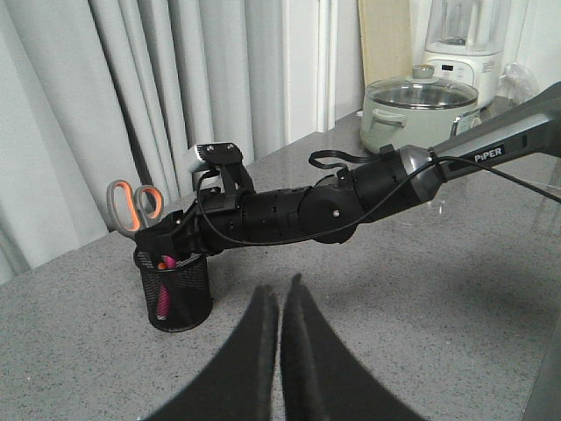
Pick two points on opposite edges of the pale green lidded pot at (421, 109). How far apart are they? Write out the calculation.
True size ≈ 22.7 cm
Opposite edges: (363, 110), (477, 102)
Size in pixels = √((477 − 363)² + (110 − 102)²) = 114 px
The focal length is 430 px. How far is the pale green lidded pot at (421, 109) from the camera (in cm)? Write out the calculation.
Depth = focal length × true size ÷ size in pixels = 430 × 22.7 ÷ 114 = 85.6 cm
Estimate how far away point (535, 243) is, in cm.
67.6
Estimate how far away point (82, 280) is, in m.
0.620
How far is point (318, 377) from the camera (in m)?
0.072
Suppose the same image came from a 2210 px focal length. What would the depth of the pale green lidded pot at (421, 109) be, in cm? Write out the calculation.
Depth = focal length × true size ÷ size in pixels = 2210 × 22.7 ÷ 114 = 440.1 cm
